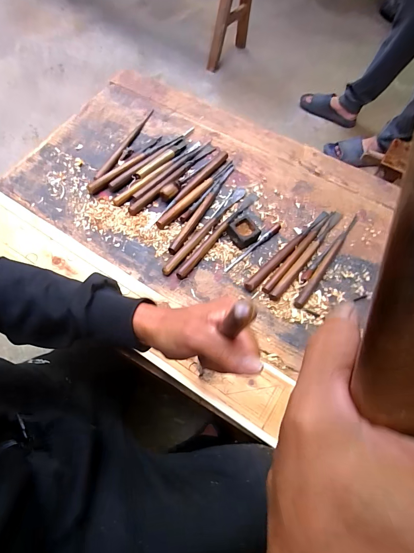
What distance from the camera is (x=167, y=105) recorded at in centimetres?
77.0

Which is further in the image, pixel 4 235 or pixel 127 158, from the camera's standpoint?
pixel 127 158

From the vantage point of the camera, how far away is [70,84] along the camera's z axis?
62.11 inches

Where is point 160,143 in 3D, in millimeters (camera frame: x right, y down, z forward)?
(-110, -289, 694)

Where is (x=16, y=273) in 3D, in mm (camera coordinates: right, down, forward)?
(-230, -3, 335)

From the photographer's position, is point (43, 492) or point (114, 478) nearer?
point (43, 492)

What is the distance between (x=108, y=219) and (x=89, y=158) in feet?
0.572

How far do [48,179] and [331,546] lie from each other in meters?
0.704

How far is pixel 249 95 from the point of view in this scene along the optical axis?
1731mm

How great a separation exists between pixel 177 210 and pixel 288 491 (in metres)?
0.539

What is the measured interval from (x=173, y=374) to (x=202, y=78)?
176.2 cm

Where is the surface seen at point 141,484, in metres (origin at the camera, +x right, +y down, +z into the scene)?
(-0.092, 0.291, 0.376)

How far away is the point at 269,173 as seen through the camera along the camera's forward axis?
0.704 m

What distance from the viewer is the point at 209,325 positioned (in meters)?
0.261

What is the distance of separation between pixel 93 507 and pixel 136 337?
25.5 centimetres

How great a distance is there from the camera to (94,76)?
1.621 m

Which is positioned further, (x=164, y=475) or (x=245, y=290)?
(x=245, y=290)

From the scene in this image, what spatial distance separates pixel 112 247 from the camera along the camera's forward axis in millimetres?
553

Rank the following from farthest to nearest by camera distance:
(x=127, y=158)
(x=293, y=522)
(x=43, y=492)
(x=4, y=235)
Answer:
(x=127, y=158) → (x=4, y=235) → (x=43, y=492) → (x=293, y=522)

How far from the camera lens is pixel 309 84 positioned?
6.326 ft

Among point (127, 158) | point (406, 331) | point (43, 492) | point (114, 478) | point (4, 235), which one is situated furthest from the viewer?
point (127, 158)

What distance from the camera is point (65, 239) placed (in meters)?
0.517

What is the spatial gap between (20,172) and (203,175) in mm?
386
